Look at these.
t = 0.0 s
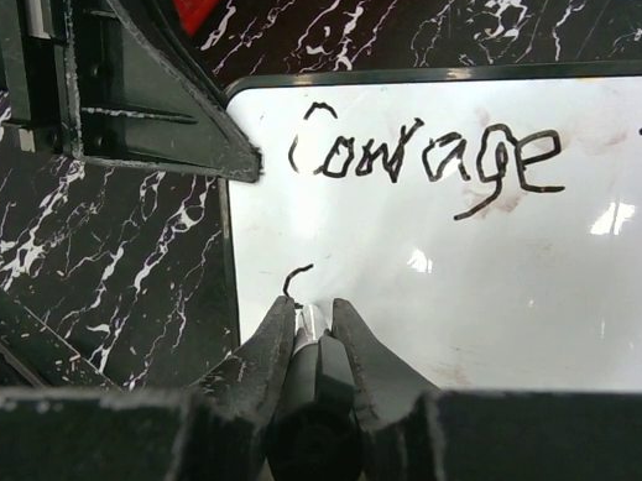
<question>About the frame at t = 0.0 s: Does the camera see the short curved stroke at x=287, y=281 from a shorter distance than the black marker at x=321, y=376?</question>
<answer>no</answer>
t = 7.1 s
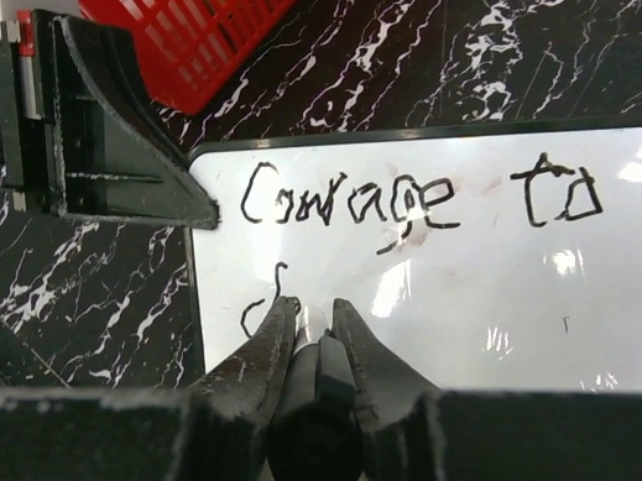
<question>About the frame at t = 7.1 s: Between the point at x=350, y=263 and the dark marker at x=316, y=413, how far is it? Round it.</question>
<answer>16cm</answer>
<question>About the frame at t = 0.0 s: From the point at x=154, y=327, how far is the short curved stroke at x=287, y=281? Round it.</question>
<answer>17cm</answer>
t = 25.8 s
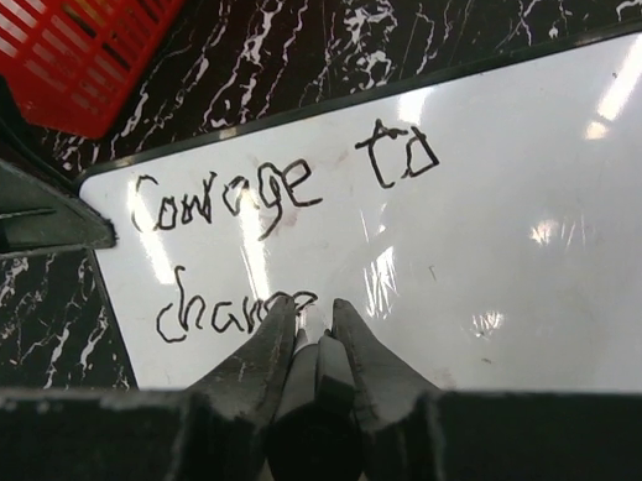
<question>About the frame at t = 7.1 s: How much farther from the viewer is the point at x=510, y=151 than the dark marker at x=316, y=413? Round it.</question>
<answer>13cm</answer>
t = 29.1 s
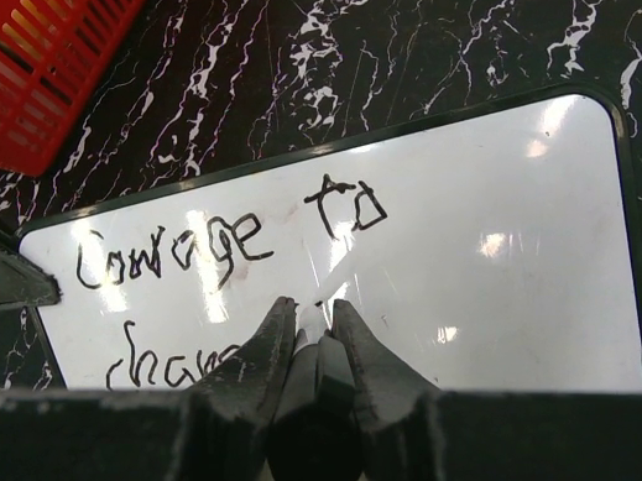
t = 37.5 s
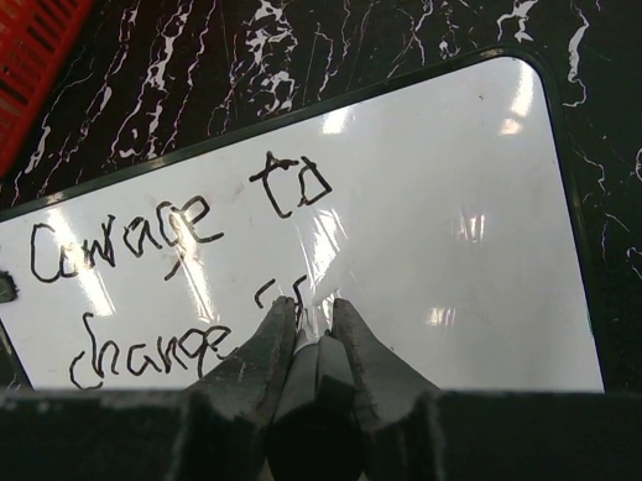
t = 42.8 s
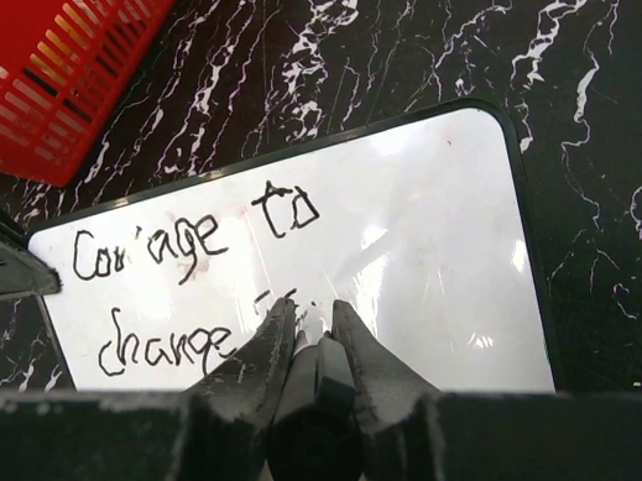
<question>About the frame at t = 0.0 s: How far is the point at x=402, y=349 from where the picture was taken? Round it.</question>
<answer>21cm</answer>
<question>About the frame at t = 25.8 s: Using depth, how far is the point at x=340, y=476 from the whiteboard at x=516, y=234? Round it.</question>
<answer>16cm</answer>
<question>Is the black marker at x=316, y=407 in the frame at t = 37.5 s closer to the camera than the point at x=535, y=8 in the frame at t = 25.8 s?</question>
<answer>yes</answer>
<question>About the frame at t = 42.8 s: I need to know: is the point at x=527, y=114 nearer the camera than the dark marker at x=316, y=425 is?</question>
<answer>no</answer>
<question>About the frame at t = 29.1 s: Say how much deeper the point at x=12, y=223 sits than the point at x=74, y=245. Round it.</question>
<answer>22cm</answer>
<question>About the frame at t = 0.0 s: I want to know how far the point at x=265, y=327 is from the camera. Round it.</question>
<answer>13cm</answer>
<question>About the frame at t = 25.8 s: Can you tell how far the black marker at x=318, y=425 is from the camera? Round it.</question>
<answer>7cm</answer>
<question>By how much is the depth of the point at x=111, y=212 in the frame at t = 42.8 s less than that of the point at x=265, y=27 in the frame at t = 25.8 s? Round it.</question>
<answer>19cm</answer>
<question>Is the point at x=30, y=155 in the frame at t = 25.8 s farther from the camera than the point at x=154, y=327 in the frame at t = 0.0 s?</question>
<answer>no</answer>
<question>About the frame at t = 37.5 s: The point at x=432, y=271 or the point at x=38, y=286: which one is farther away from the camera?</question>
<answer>the point at x=38, y=286</answer>
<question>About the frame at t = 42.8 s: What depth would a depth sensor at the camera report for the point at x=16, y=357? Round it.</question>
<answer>46cm</answer>
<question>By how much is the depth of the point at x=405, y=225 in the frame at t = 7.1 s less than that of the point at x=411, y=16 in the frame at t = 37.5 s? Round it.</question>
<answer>17cm</answer>
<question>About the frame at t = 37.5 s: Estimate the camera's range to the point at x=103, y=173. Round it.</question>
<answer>43cm</answer>
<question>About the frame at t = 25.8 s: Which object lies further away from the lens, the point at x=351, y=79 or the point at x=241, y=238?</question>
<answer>the point at x=351, y=79</answer>
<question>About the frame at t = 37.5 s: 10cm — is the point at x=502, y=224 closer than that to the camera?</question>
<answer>no</answer>
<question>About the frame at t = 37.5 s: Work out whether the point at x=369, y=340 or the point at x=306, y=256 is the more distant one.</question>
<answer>the point at x=306, y=256</answer>
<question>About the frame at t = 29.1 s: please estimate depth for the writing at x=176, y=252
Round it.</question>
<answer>24cm</answer>
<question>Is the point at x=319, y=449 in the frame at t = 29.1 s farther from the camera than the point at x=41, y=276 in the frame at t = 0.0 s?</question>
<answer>no</answer>
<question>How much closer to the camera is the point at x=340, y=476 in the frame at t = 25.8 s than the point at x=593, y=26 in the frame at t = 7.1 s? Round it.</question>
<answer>33cm</answer>
